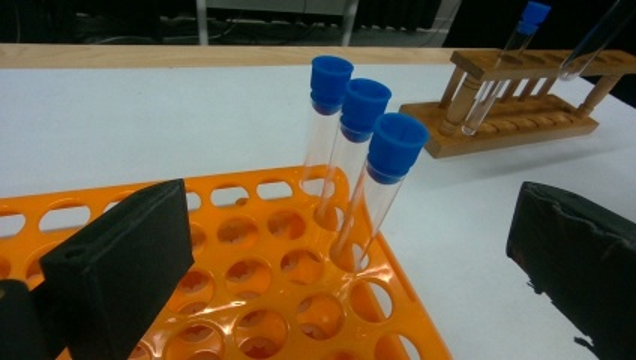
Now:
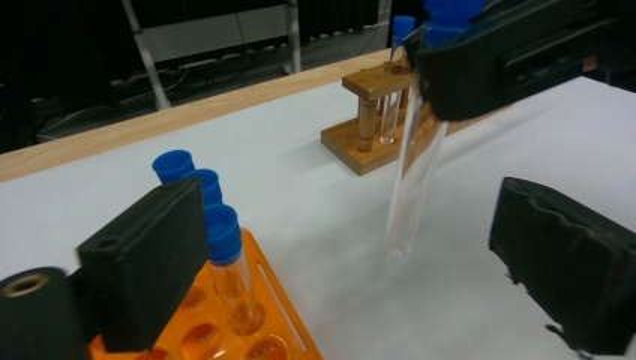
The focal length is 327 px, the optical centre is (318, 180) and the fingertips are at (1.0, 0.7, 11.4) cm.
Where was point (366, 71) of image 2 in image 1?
[477, 52]
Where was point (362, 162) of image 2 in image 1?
[442, 145]
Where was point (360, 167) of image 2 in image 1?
[439, 149]
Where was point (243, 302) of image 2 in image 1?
[349, 239]
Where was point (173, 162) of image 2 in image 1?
[335, 65]
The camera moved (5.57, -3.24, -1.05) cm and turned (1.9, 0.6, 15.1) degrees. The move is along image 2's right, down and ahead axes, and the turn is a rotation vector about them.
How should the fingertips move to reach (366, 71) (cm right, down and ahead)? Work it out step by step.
Match in image 1: (477, 52)
Lens distortion: small
Without the rotation = (477, 52) rotated by (-1.9, -0.6, -15.1) degrees = (434, 29)
Shift in x = 434 - 366 = 68 px
Pixels from centre = 434 - 318 = 116 px
Depth = (focal length × move right - pixels from centre × move ahead) / shift = (327 × 5.57 - 116 × (-1.05)) / 68 = (1821.39 - (-121.8)) / 68 = 1943.19 / 68 = 28.6 cm
Right of the camera ≈ 4.3 cm
Down from the camera ≈ -9.6 cm
Offset = (right, down, depth) - fingertips = (4.3, -9.6, 28.6) - (1.0, 0.7, 11.4) = (3.3, -10.3, 17.2) cm
Between the fingers? no
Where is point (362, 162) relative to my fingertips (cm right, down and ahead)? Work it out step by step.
Match in image 1: (442, 145)
Lens distortion: small
Without the rotation = (442, 145) rotated by (-1.9, -0.6, -15.1) degrees = (426, 126)
Shift in x = 426 - 362 = 64 px
Pixels from centre = 426 - 318 = 108 px
Depth = (focal length × move right - pixels from centre × move ahead) / shift = (327 × 5.57 - 108 × (-1.05)) / 64 = (1821.39 - (-113.4)) / 64 = 1934.79 / 64 = 30.2 cm
Right of the camera = (x - centre x) × depth / focal length = (362 - 318) × 30.2 / 327 = 4.1 cm
Down from the camera = (y - centre y) × depth / focal length = (162 - 180) × 30.2 / 327 = -1.7 cm
Offset = (right, down, depth) - fingertips = (4.1, -1.7, 30.2) - (1.0, 0.7, 11.4) = (3.1, -2.4, 18.8) cm
Between the fingers? no
